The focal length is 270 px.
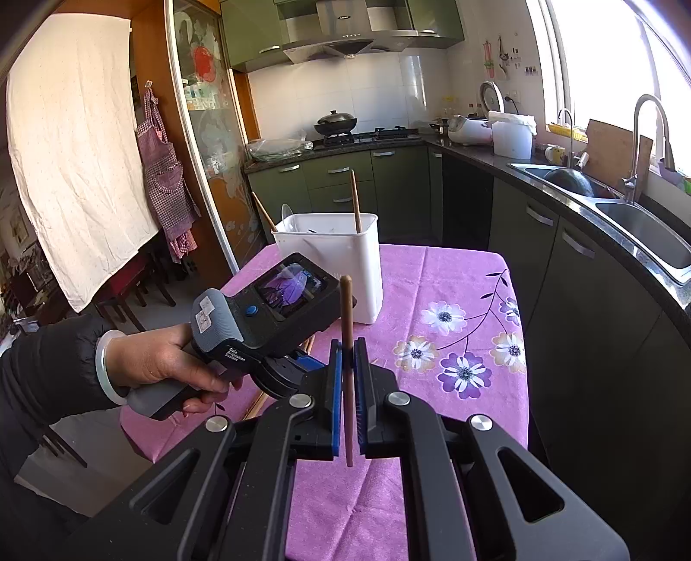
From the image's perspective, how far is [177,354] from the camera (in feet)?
0.522

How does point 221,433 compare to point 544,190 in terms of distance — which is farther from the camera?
point 544,190

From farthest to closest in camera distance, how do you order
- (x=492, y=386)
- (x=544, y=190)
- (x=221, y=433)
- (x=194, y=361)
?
(x=544, y=190), (x=492, y=386), (x=194, y=361), (x=221, y=433)

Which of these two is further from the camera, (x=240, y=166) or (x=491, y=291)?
(x=240, y=166)

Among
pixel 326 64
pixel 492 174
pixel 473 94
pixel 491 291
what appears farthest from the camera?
pixel 326 64

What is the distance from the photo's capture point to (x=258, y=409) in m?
0.305

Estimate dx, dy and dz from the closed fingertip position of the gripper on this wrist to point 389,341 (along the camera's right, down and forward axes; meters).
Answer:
(0.065, 0.044, 0.239)

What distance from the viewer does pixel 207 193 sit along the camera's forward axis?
118.6 cm

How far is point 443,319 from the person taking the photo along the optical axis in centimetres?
38.4

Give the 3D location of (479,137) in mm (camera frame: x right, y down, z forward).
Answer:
(740, -797, 1145)

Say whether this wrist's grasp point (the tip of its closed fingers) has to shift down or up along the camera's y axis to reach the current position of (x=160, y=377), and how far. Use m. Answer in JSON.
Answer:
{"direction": "down", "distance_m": 0.032}

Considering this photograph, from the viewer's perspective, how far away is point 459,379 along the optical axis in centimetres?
29.5

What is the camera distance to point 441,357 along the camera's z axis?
0.328 m

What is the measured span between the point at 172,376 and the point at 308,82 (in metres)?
2.331

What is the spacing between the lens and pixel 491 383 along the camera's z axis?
0.279 m

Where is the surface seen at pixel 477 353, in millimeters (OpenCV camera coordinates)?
(181, 93, 320)

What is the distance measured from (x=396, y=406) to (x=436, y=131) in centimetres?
217.4

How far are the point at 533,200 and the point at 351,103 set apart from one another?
1.806 m

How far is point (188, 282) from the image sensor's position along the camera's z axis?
208.4cm

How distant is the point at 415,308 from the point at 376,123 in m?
2.068

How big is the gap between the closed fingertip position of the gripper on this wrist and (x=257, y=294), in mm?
116

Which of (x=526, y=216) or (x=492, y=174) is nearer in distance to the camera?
(x=526, y=216)

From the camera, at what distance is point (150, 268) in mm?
1698

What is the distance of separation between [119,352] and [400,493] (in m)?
0.285

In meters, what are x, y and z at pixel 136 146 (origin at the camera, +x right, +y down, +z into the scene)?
(-1.089, -0.731, 0.937)

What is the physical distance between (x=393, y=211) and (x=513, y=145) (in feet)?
3.459

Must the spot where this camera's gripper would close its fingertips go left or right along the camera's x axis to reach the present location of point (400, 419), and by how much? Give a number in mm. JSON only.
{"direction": "right", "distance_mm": 17}
